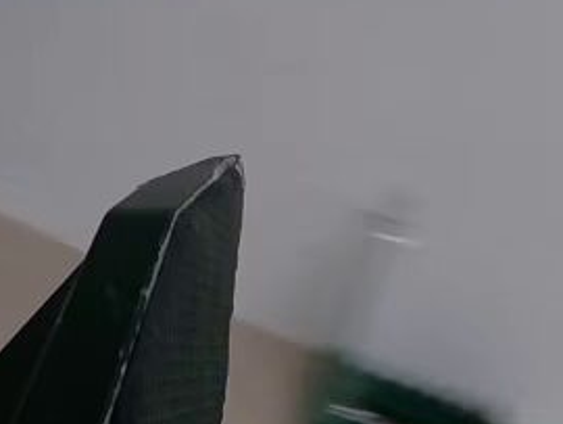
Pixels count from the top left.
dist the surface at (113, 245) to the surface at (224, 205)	2 cm.
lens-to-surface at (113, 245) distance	8 cm.
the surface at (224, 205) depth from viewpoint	9 cm.
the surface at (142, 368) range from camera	7 cm.
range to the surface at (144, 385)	7 cm.
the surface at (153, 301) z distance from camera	7 cm.
